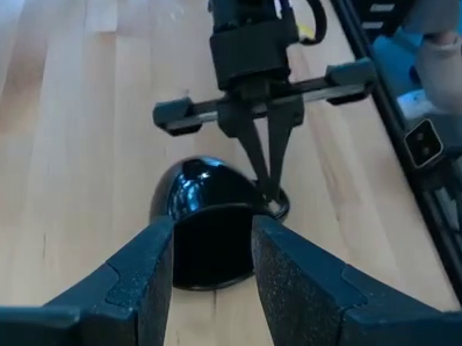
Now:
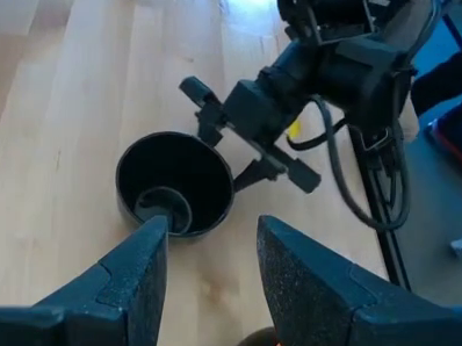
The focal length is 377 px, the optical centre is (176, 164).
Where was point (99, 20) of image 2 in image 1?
[78, 65]
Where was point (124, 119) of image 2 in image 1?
[116, 180]
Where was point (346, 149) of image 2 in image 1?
[389, 166]
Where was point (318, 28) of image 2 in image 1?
moved
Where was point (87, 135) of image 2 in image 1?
[75, 209]
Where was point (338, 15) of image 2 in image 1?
moved
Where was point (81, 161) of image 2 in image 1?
[71, 244]
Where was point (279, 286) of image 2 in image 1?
on the gripper
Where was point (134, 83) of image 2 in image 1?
[123, 133]
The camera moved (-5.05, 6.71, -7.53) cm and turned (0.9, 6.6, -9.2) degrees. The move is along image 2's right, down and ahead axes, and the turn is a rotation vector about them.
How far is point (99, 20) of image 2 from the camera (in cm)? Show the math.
Match in image 1: (78, 65)
Lens distortion: small
Without the rotation = (78, 65) rotated by (-0.9, -6.6, 9.2) degrees = (48, 50)
Disparity in x = 48 - 99 = -51 px
Pixels from centre = 48 - 176 = -128 px
Depth = (focal length * move right - pixels from centre * move ahead) / disparity = (377 * (-5.05) - (-128) * (-7.53)) / (-51) = (-1903.85 - 963.84) / (-51) = -2867.69 / (-51) = 56.2 cm
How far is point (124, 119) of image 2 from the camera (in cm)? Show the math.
Match in image 1: (116, 180)
Lens distortion: small
Without the rotation = (116, 180) rotated by (-0.9, -6.6, 9.2) degrees = (68, 173)
Disparity in x = 68 - 124 = -56 px
Pixels from centre = 68 - 176 = -108 px
Depth = (focal length * move right - pixels from centre * move ahead) / disparity = (377 * (-5.05) - (-108) * (-7.53)) / (-56) = (-1903.85 - 813.24) / (-56) = -2717.09 / (-56) = 48.5 cm
